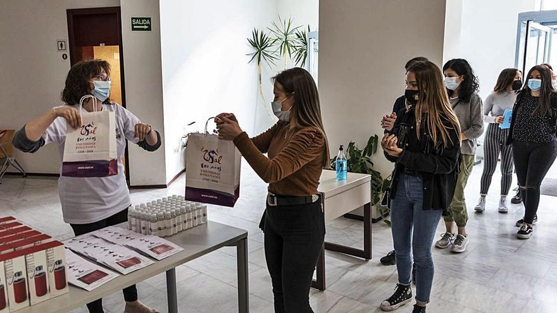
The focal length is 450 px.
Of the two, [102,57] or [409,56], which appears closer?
[409,56]

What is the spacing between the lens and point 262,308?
9.36 feet

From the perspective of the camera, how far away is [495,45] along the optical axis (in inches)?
298

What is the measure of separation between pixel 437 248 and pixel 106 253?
2.88m

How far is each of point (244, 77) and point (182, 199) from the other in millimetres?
6242

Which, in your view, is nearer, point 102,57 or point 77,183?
point 77,183

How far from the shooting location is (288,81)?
1964 mm

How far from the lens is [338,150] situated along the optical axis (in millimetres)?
4742

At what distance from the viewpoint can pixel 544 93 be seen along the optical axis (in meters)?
3.88

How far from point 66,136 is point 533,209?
3.93 metres

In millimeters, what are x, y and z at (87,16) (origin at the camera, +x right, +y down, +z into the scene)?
(-2667, -1958, 6207)

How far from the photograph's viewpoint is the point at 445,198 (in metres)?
2.39

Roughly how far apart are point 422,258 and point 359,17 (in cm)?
271

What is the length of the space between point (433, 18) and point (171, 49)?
3.52 metres

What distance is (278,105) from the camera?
2.02 meters

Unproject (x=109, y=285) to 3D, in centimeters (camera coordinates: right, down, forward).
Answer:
(-61, 47, 162)

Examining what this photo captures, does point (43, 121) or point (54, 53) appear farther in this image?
point (54, 53)

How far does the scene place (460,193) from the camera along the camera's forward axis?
11.9 feet

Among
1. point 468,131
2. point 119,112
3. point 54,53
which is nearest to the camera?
point 119,112

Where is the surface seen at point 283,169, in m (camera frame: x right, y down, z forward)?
(0.02, 0.05, 1.81)

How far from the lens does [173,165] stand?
643cm

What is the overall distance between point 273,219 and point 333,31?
10.1 feet

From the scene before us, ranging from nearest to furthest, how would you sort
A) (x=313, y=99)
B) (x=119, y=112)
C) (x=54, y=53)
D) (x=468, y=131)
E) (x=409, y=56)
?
(x=313, y=99) < (x=119, y=112) < (x=468, y=131) < (x=409, y=56) < (x=54, y=53)
